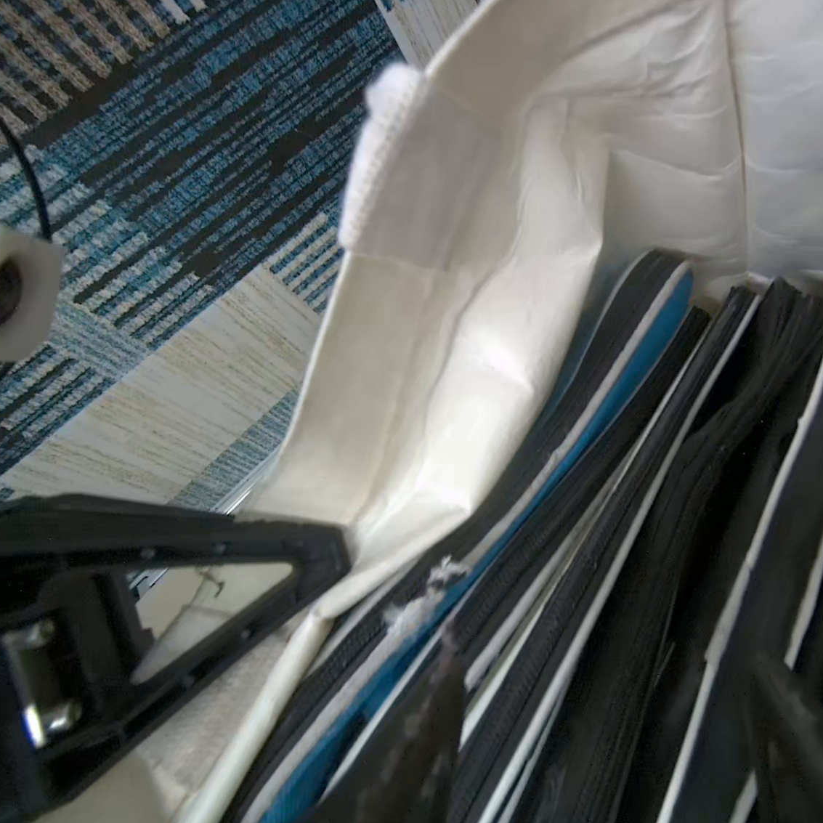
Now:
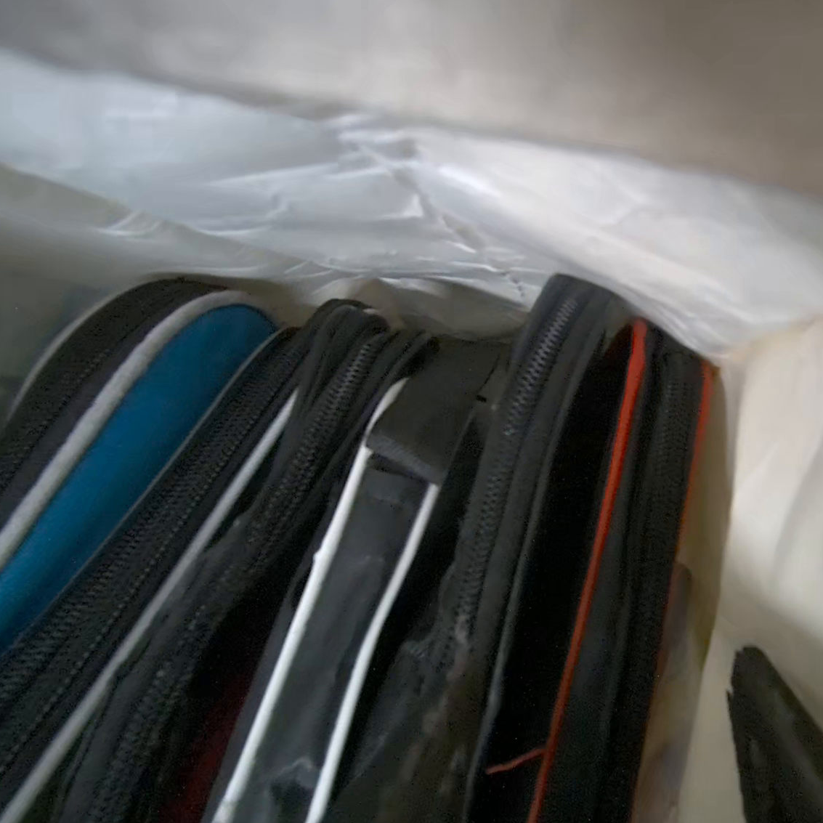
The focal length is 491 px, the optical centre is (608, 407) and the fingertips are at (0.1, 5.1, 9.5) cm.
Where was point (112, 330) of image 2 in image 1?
[644, 278]
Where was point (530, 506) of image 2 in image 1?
out of view
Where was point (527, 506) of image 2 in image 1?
out of view
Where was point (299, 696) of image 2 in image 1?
[797, 503]
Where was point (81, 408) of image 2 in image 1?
[632, 328]
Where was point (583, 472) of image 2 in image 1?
out of view
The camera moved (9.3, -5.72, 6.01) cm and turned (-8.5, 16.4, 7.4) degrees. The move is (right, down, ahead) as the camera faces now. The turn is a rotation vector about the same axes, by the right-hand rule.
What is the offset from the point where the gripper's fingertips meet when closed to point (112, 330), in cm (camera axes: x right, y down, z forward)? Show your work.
Match in image 1: (644, 278)
Lens distortion: small
With the camera's turn undone = (644, 278) rotated by (8.5, -16.4, -7.4) degrees = (476, 197)
Shift in x = 476 - 112 = 364 px
Pixels from centre = 476 - 608 = -132 px
Depth = (focal length × move right - pixels from centre × move ahead) / shift = (491 × 9.3 - (-132) × 6.01) / 364 = (4566.3 - (-793.32)) / 364 = 5359.62 / 364 = 14.7 cm
Right of the camera = (x - centre x) × depth / focal length = (112 - 608) × 14.7 / 491 = -14.8 cm
Down from the camera = (y - centre y) × depth / focal length = (330 - 407) × 14.7 / 491 = -2.3 cm
From the fingertips = (right, down, depth) - fingertips = (-14.8, -2.3, 14.7) - (0.1, 5.1, 9.5) = (-14.9, -7.4, 5.2) cm
Would the fingertips close on that exact spot? no
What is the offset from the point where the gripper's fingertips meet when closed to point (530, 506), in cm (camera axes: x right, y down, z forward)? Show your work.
Match in image 1: out of view, so can't triangulate
Depth ≈ 12.4 cm
Right of the camera ≈ -2.0 cm
Down from the camera ≈ 2.3 cm
From the fingertips = (right, down, depth) - fingertips = (-2.0, 2.3, 12.4) - (0.1, 5.1, 9.5) = (-2.1, -2.8, 2.9) cm
Would the fingertips close on that exact spot? no
